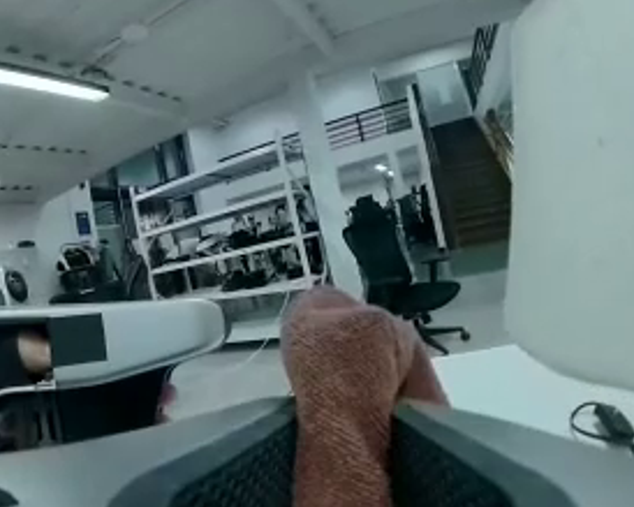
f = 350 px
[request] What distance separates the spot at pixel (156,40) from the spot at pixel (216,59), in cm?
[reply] 66.3cm
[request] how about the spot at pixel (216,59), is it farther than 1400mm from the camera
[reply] yes
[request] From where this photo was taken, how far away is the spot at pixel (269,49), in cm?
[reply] 306.5cm
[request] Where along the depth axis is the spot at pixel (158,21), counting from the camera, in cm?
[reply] 226.0cm
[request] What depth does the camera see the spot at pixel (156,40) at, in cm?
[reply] 248.6cm
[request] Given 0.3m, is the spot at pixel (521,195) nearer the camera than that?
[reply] yes
